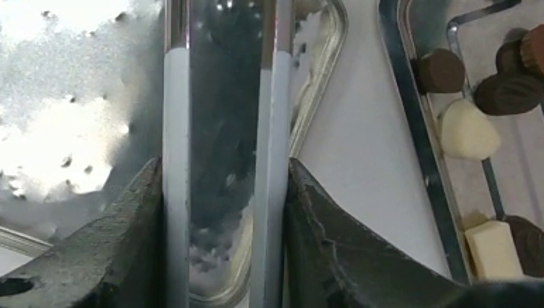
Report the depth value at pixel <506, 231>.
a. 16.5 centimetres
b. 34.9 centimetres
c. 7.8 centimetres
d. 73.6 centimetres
b
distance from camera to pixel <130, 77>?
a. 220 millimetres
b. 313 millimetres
b
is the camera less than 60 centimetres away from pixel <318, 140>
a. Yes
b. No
a
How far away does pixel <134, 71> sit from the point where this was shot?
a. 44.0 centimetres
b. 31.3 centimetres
b
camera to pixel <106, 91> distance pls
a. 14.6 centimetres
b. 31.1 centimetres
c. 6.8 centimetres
b
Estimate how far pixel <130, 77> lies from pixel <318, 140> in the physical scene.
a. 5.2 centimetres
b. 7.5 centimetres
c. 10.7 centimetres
c
